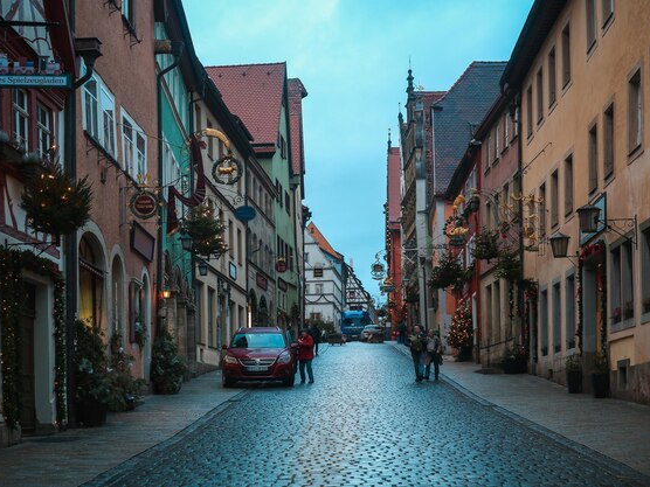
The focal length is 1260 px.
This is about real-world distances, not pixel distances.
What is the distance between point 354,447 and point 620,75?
11.8 metres

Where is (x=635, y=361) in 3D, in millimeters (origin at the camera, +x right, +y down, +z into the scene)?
(5782, 2200, 23440)

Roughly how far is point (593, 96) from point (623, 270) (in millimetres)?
4337

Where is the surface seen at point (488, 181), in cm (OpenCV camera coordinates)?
(584, -222, 4499)

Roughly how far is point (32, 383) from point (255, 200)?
1499 inches

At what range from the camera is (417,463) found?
14.0 metres

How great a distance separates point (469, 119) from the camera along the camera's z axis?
65002 millimetres

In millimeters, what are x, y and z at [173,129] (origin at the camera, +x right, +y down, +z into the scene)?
(-4209, -3185, 34872)

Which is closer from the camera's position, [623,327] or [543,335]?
[623,327]

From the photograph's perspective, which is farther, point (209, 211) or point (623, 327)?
point (209, 211)

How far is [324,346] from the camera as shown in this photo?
260ft

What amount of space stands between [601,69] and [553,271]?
737 cm

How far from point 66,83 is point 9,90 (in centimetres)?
315

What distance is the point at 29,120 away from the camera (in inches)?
745

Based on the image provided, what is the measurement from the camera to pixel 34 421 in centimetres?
1912

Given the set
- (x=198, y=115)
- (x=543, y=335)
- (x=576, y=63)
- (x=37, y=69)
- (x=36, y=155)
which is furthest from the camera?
(x=198, y=115)

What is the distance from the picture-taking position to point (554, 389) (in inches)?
1125

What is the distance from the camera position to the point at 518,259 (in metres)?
36.9

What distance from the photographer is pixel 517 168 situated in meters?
38.2

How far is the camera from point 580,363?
2744cm

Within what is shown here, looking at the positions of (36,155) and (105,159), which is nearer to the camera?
(36,155)

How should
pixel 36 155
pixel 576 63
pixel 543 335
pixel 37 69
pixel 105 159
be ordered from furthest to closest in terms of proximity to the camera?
pixel 543 335, pixel 576 63, pixel 105 159, pixel 36 155, pixel 37 69

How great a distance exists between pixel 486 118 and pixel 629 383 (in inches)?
797
